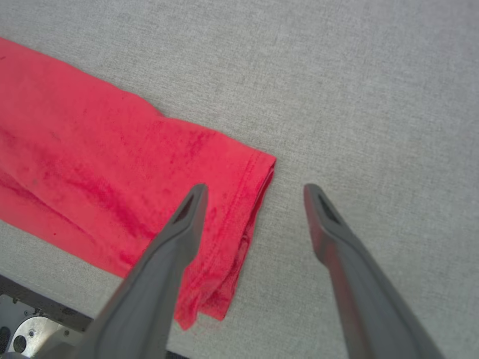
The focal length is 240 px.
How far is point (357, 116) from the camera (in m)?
0.191
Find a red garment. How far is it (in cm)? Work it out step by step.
Pixel: (61, 155)
Edges: (44, 239), (113, 86)
Span in pixels = √((113 - 44)² + (239 - 86)²) = 168 px
Actual span ≈ 13.6 cm
Depth = focal length · actual span / span in pixels = 240 · 13.6 / 168 = 19.4 cm
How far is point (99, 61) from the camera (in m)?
0.204
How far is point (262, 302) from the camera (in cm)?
18.0
